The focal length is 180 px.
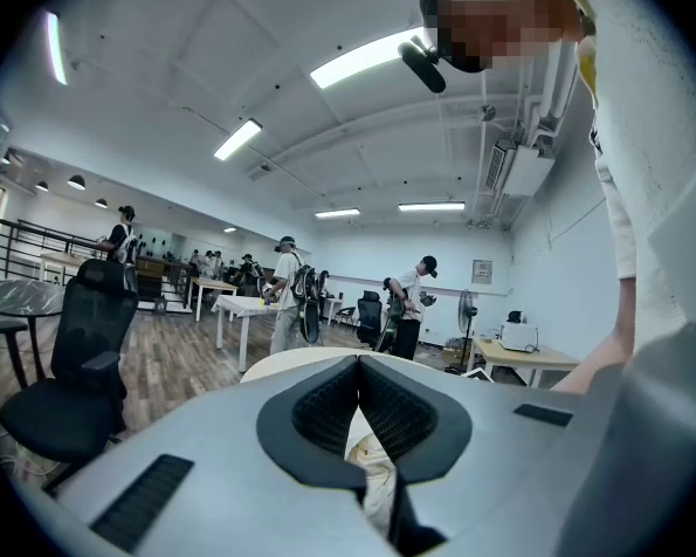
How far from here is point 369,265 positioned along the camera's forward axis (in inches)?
238.38

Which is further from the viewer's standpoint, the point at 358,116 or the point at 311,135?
the point at 311,135

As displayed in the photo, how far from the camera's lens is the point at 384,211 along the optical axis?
5.314 meters

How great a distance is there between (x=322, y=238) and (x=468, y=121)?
20.722ft

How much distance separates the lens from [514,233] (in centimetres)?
346.0

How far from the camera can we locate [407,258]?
5.324 metres

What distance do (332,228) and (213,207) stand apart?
4.368 m

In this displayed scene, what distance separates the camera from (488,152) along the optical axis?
2163mm

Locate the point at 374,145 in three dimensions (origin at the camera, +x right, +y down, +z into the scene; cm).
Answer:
(50.5, -259.0, 289.5)

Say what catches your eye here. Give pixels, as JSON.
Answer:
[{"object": "cloth", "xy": [372, 465]}]

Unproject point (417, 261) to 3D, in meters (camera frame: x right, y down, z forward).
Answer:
(2.117, -0.515, 5.157)

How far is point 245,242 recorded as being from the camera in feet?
20.421

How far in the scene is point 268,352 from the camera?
2.843 meters

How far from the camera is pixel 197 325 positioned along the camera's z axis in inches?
121.72

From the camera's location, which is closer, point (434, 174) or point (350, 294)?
point (434, 174)

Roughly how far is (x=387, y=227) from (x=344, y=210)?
194.4 centimetres

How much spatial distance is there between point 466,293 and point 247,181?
6388mm

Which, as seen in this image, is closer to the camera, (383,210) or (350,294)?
(383,210)
